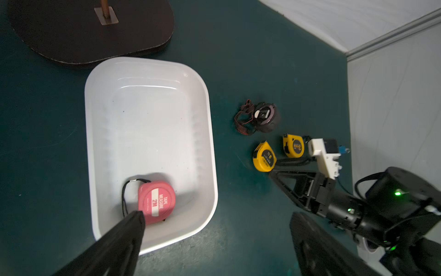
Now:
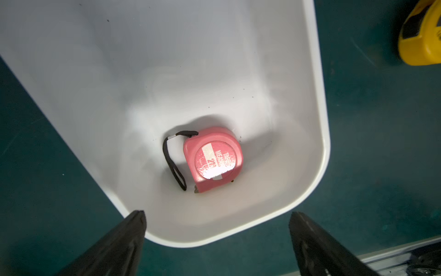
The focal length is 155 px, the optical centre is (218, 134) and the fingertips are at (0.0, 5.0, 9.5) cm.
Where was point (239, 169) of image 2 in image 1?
[170, 211]
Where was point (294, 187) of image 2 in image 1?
[196, 223]
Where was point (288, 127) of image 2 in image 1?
[203, 188]
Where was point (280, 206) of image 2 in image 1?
[185, 233]
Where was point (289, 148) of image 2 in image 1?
[201, 202]
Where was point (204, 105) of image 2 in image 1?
[159, 166]
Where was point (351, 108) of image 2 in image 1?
[237, 187]
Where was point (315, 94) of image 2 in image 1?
[212, 171]
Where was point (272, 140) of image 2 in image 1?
[193, 197]
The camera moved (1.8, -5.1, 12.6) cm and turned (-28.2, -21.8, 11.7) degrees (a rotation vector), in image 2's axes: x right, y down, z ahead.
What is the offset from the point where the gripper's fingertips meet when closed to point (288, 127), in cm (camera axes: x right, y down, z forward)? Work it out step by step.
In image 1: (203, 188)
Lens distortion: small, but non-square pixels can throw off triangulation
Estimated depth: about 14.6 cm
Right of the camera: about 6.6 cm
Down from the camera: about -0.5 cm
From the fingertips = (right, down, depth) - fingertips = (6.6, -0.5, 14.6) - (0.0, 5.0, 9.5) = (6.6, -5.5, 5.1) cm
Is that point where the fingertips would close? no
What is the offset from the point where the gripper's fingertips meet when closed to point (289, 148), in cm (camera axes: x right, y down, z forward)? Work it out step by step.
In image 1: (201, 202)
Lens distortion: small, but non-square pixels can throw off triangulation
Estimated depth: about 14.9 cm
Right of the camera = (x - centre x) * depth / focal length = (289 - 218) * 14.9 / 155 = 6.8 cm
Down from the camera = (y - centre y) * depth / focal length = (148 - 134) * 14.9 / 155 = 1.3 cm
From the fingertips = (right, down, depth) - fingertips = (6.8, 1.3, 14.9) - (0.0, 5.0, 9.5) = (6.8, -3.7, 5.4) cm
Is that point where the fingertips would close? no
